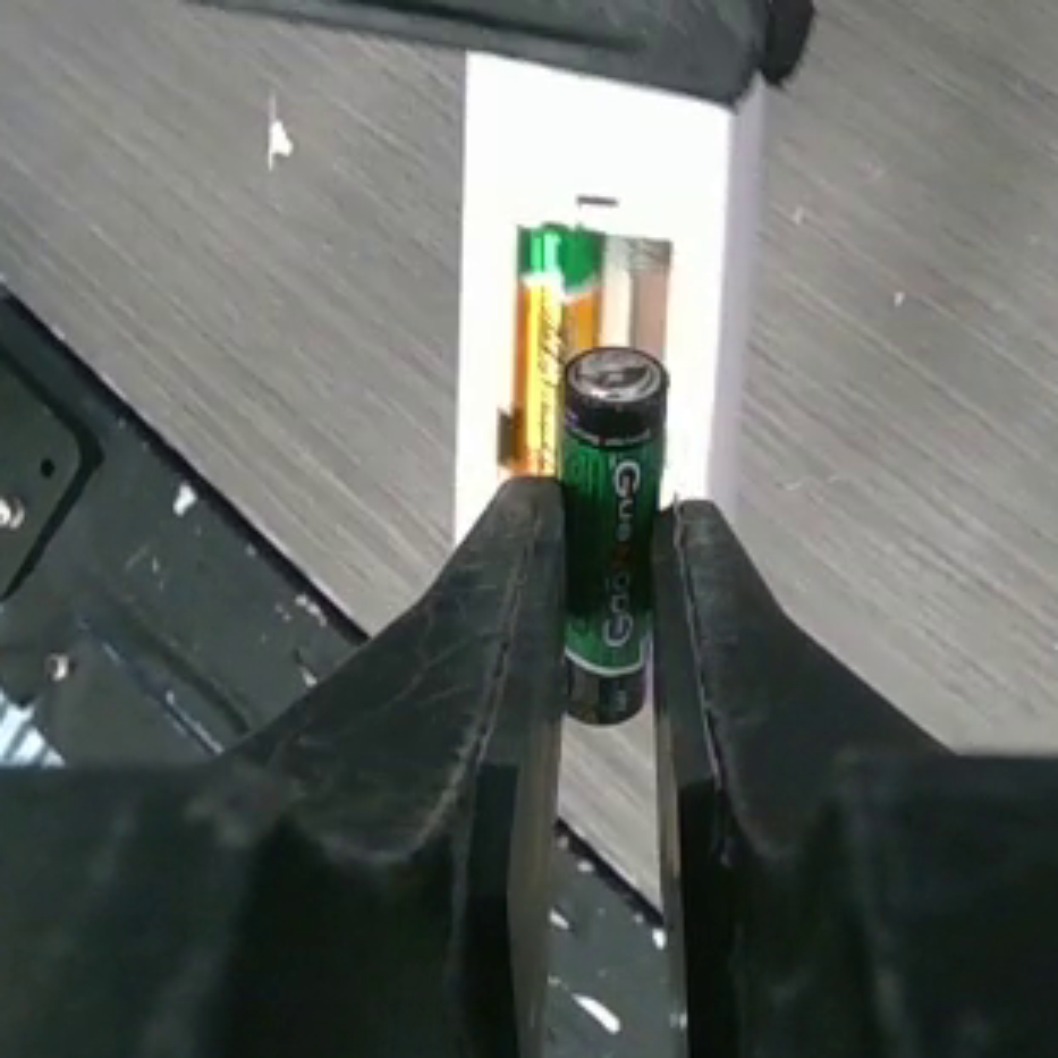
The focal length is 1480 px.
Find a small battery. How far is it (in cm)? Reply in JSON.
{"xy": [617, 389], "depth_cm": 13.6}
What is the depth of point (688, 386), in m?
0.19
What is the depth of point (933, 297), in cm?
37.5
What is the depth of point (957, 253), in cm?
37.3
